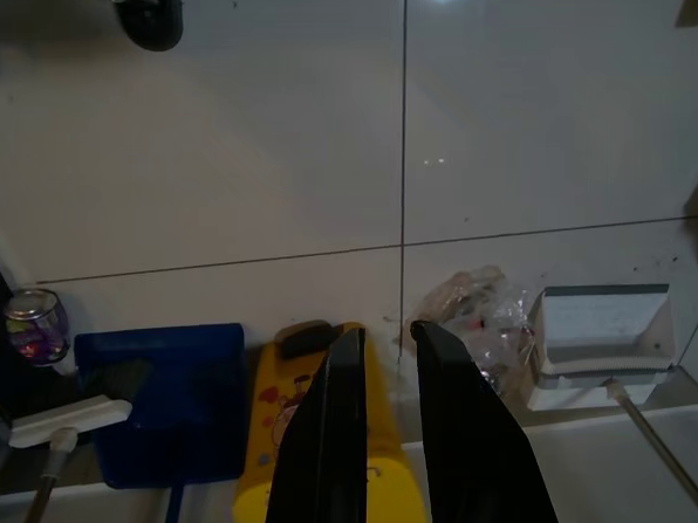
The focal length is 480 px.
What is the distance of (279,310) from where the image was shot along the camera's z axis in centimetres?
72.7

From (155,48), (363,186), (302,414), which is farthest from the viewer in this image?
(363,186)

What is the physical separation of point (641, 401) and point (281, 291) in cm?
60.3

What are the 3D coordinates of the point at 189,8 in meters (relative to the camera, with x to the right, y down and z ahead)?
(-0.171, -0.270, 0.503)

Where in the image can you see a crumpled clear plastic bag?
(472, 309)

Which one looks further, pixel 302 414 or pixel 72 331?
pixel 72 331

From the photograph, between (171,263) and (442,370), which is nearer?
(442,370)

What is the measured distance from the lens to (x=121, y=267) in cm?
65.8

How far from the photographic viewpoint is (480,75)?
568mm

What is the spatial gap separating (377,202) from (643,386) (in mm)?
521

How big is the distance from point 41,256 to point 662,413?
972 mm

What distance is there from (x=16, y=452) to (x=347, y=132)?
0.725 metres

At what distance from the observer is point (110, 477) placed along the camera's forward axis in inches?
28.68

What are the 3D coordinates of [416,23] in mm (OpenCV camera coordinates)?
(76, -269, 533)

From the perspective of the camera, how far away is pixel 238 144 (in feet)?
1.919

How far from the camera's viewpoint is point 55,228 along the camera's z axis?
24.27 inches

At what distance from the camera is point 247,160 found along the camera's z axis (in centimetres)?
59.7

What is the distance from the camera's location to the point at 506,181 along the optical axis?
641mm
